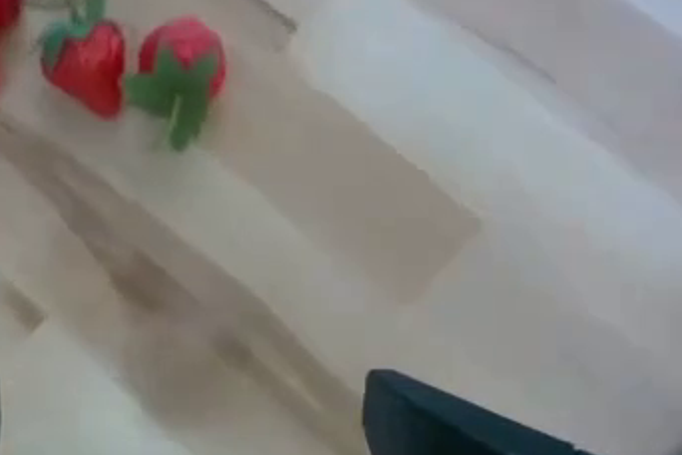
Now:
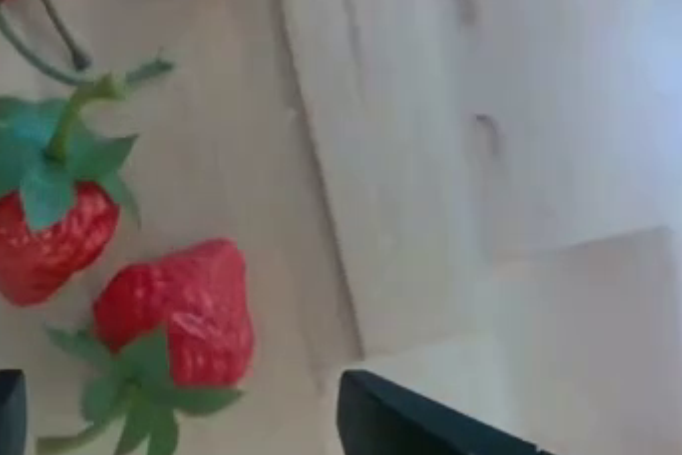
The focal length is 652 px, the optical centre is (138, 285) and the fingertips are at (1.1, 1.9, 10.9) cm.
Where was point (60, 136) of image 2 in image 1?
[73, 10]
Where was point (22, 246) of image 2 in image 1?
[84, 63]
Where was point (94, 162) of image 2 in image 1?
[92, 9]
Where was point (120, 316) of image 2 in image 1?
[146, 60]
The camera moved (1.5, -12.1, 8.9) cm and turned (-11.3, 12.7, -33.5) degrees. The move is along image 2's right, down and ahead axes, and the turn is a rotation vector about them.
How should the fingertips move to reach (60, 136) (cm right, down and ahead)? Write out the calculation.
Same point in image 1: (73, 10)
Lens distortion: small
Without the rotation = (73, 10) rotated by (11.3, -12.7, 33.5) degrees = (143, -191)
Parallax in y = -191 - 136 = -327 px
Pixels from centre = -191 - 285 = -476 px
Depth = (focal length * move down - pixels from centre * move ahead) / parallax = (652 * (-12.1) - (-476) * 8.9) / (-327) = (-7889.2 - (-4236.4)) / (-327) = -3652.8 / (-327) = 11.2 cm
Right of the camera = (x - centre x) * depth / focal length = (60 - 138) * 11.2 / 652 = -1.3 cm
Down from the camera = (y - centre y) * depth / focal length = (136 - 285) * 11.2 / 652 = -2.6 cm
Offset = (right, down, depth) - fingertips = (-1.3, -2.6, 11.2) - (1.1, 1.9, 10.9) = (-2.4, -4.5, 0.3) cm
Is that point where the fingertips would close? no
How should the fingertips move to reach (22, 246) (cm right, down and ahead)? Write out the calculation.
Same point in image 1: (84, 63)
Lens distortion: small
Without the rotation = (84, 63) rotated by (11.3, -12.7, 33.5) degrees = (119, -128)
Parallax in y = -128 - 246 = -374 px
Pixels from centre = -128 - 285 = -413 px
Depth = (focal length * move down - pixels from centre * move ahead) / parallax = (652 * (-12.1) - (-413) * 8.9) / (-374) = (-7889.2 - (-3675.7)) / (-374) = -4213.5 / (-374) = 11.3 cm
Right of the camera = (x - centre x) * depth / focal length = (22 - 138) * 11.3 / 652 = -2.0 cm
Down from the camera = (y - centre y) * depth / focal length = (246 - 285) * 11.3 / 652 = -0.7 cm
Offset = (right, down, depth) - fingertips = (-2.0, -0.7, 11.3) - (1.1, 1.9, 10.9) = (-3.1, -2.6, 0.4) cm
Is that point where the fingertips would close? no
